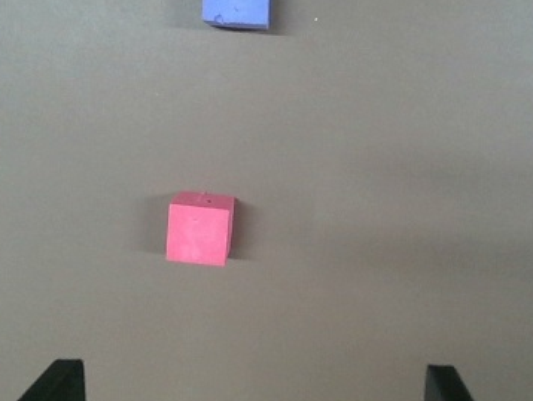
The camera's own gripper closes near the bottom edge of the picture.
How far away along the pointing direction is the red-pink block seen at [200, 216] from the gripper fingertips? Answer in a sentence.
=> Counting only the direction the gripper points, the red-pink block seen at [200, 216] is ahead of the jaw tips by 410 mm.
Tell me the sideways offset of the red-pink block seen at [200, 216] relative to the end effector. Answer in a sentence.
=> The horizontal offset in the image from the tool tip to the red-pink block seen at [200, 216] is 82 mm to the left.
